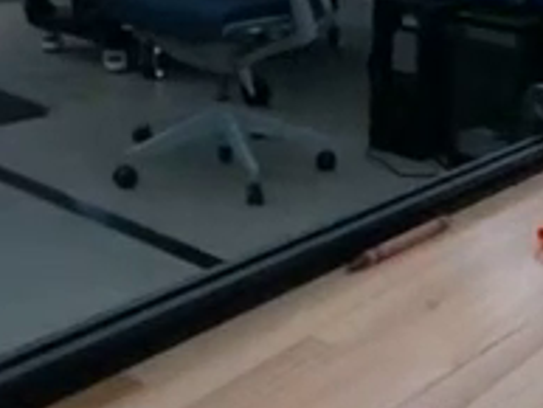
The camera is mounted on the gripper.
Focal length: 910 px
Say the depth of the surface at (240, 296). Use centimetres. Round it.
about 47 cm
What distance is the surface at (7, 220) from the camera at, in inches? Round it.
about 109 in
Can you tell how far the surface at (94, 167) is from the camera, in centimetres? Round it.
about 316 cm
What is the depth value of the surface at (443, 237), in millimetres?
about 552 mm
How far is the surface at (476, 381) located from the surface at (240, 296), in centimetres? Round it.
about 13 cm
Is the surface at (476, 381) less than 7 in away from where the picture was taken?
no
